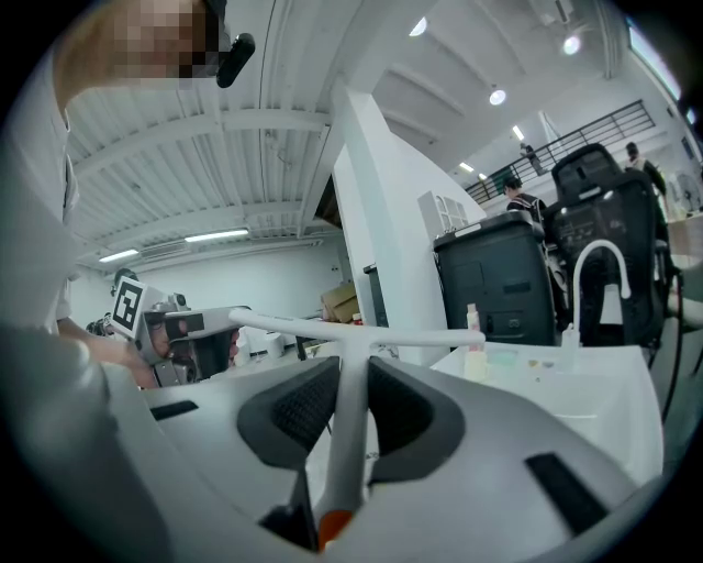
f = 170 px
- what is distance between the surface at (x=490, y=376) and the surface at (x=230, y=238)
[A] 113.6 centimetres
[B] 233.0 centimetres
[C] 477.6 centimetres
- [C]
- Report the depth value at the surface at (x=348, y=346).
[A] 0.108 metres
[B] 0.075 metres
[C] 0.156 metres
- [A]
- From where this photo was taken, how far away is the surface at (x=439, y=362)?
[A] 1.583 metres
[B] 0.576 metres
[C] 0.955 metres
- [B]
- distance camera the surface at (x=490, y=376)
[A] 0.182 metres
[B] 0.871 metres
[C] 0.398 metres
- [C]
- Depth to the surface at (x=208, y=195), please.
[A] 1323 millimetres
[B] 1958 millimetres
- [B]
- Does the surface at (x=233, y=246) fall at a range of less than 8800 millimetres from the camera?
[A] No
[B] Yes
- [B]
